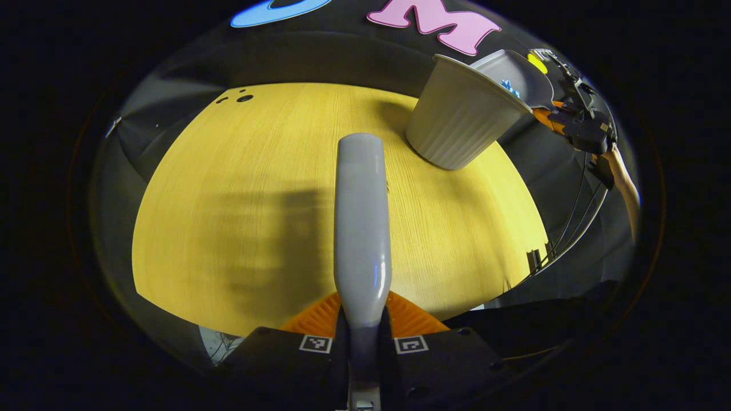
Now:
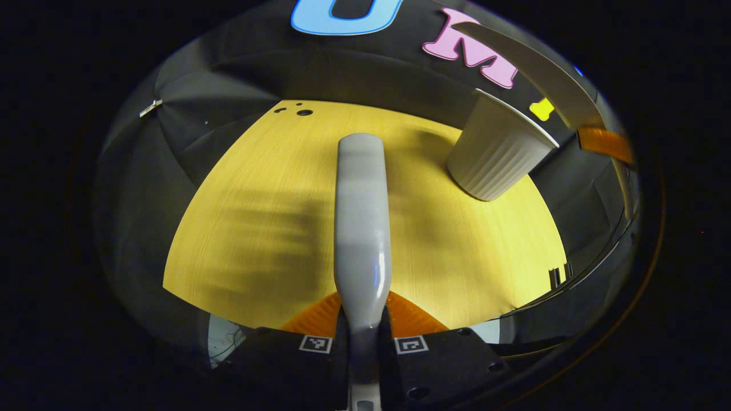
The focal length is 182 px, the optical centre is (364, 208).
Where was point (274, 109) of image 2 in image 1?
[216, 100]
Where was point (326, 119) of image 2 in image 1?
[266, 101]
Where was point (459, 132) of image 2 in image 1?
[416, 99]
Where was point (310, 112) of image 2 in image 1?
[251, 96]
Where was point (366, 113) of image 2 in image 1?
[310, 89]
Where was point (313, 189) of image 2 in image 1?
[240, 179]
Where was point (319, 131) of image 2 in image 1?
[255, 115]
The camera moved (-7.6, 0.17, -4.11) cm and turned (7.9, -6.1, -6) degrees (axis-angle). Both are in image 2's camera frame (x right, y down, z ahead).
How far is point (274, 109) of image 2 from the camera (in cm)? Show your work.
Match in image 1: (216, 100)
Lens distortion: too large to triangulate
Depth ≈ 46.8 cm
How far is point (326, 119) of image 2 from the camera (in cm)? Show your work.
Match in image 1: (266, 101)
Lens distortion: too large to triangulate
Depth ≈ 45.0 cm
